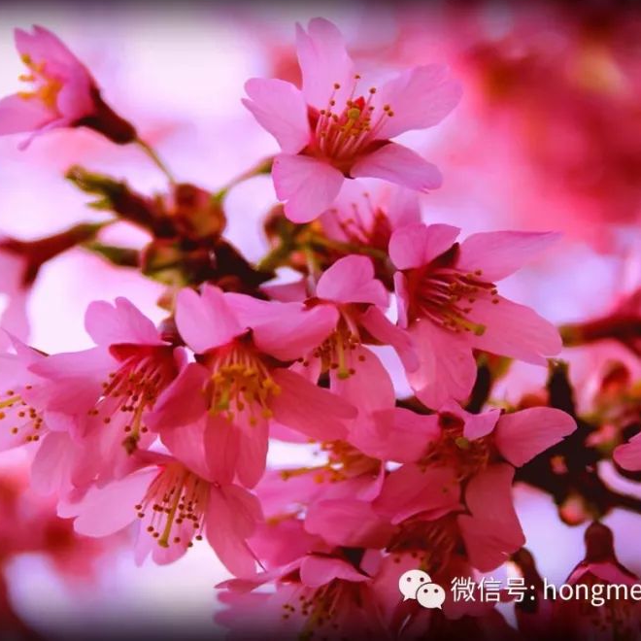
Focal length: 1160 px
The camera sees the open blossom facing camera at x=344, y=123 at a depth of 14.1 centimeters.
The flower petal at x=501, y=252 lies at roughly 14.1 centimeters from the camera.
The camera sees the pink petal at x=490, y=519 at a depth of 13.9 centimeters.
